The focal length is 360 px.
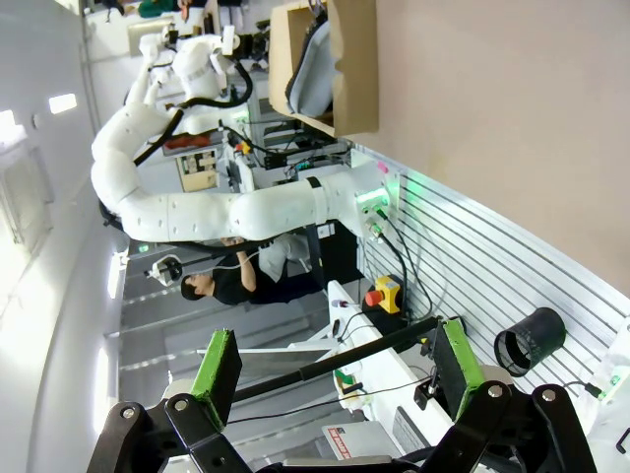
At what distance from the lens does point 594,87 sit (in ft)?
0.740

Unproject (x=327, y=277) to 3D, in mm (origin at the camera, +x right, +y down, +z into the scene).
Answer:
(88, 224, 2372)

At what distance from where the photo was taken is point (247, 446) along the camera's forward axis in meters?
2.654

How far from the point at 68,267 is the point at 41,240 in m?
0.551

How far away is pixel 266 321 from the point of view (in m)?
4.100

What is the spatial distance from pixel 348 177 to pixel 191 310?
12.708 feet

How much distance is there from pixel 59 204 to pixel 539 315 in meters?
3.823

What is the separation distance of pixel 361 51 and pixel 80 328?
11.188 ft

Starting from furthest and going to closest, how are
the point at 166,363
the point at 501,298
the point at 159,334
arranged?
the point at 159,334 → the point at 166,363 → the point at 501,298

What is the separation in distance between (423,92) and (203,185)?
3012mm

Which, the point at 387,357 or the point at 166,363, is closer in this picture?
the point at 387,357

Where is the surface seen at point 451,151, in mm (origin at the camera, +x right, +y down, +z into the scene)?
(183, -123, 445)

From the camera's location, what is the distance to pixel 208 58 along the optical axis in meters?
0.854

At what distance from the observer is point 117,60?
4785mm

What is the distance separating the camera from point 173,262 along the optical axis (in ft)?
7.633

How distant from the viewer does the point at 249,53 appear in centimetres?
85.4

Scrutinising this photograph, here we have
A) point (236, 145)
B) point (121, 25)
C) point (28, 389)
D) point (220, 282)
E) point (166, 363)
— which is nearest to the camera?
point (28, 389)

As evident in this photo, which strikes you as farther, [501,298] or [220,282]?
[220,282]

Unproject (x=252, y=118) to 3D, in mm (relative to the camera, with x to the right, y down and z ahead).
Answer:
(-381, -773, 2116)

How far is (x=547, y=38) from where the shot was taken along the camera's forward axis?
0.251 meters

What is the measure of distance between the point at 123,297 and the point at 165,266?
2.696m

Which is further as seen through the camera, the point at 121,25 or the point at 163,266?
the point at 121,25

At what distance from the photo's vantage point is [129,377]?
3235mm
